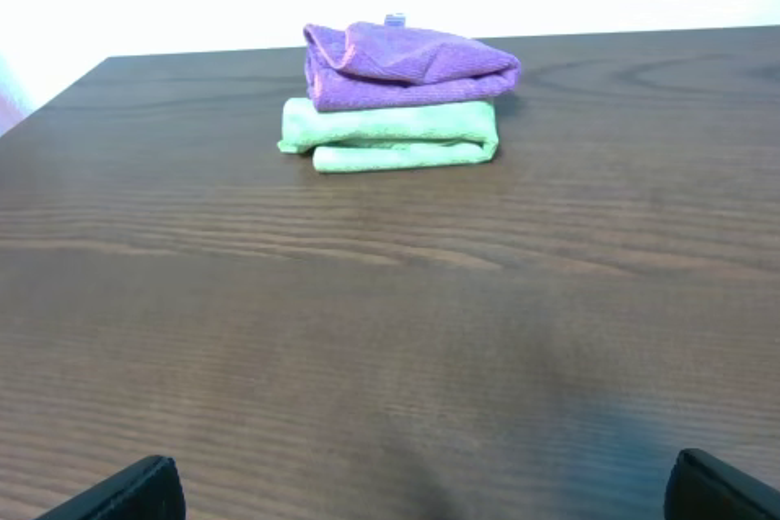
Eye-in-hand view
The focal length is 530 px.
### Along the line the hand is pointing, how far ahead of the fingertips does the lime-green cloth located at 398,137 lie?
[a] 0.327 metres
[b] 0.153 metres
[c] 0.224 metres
a

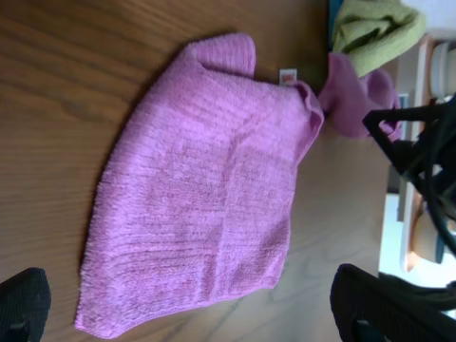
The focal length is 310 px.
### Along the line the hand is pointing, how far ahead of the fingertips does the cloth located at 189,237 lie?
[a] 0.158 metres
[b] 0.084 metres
a

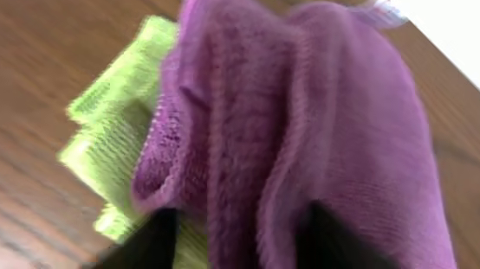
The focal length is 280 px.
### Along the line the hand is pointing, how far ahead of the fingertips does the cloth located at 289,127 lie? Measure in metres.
0.011 metres

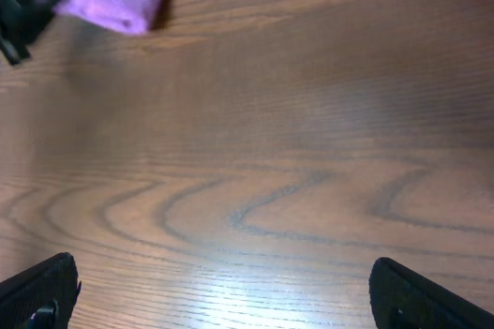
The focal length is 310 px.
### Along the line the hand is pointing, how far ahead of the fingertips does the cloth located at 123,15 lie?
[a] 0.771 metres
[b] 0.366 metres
b

